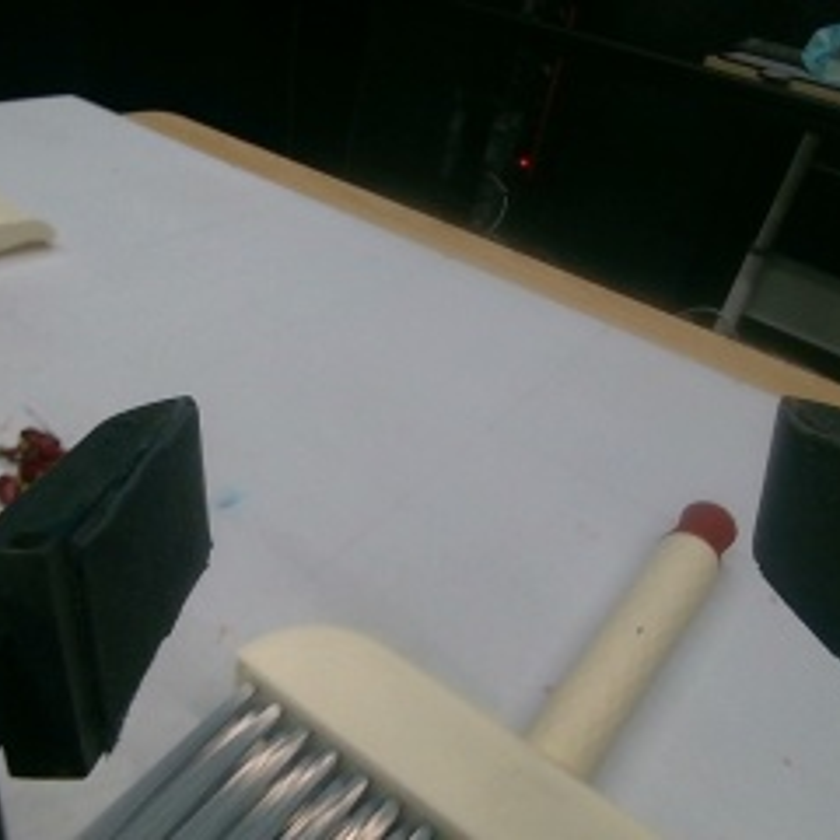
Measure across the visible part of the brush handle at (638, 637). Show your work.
True size ≈ 2.0 cm
Endpoints: (609, 618), (665, 654)
Size in pixels = √((665 - 609)² + (654 - 618)²) = 67 px
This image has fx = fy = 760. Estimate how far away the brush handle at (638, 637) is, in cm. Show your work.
Depth = focal length × true size / size in pixels = 760 × 2.0 / 67 = 22.7 cm
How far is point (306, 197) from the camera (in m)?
0.54
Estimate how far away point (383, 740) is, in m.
0.20
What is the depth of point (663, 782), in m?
0.21
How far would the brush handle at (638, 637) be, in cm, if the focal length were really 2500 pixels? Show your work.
Depth = focal length × true size / size in pixels = 2500 × 2.0 / 67 = 74.6 cm
